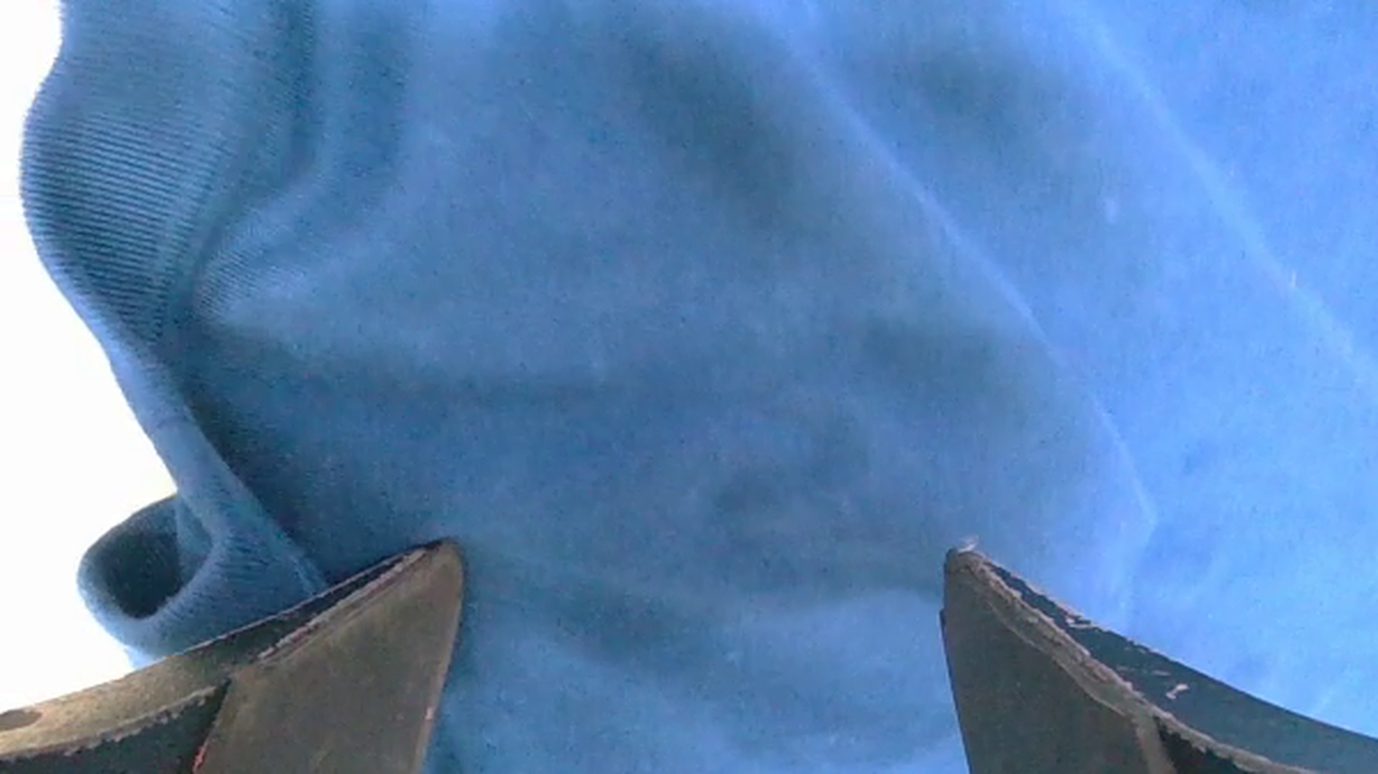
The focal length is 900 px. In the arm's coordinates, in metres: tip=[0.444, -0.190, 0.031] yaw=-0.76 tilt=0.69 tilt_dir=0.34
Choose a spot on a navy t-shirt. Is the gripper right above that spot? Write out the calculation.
Navy t-shirt: at (713, 262)
Going straight down, the gripper lands at: (680, 546)
Gap right in the image ~ 0.005 m
Gap up in the image ~ 0.049 m
Image right, in the arm's axes = (cos(yaw), sin(yaw)) = (cos(-0.76), sin(-0.76)) = (0.725, -0.689)
Image up, in the arm's axes = (-sin(yaw), cos(yaw)) = (0.689, 0.725)
Move = gap right * image right + gap up * image up = 0.005 * (0.725, -0.689) + 0.049 * (0.689, 0.725) = (0.037, 0.032) m
Goal = tip + move = (0.444, -0.190) + (0.037, 0.032) = (0.481, -0.158) m
Distance to move = sqrt(0.037**2 + 0.032**2) = 0.049 m
Lined up (within 0.02 m)? 0.049 >= 0.02, so no
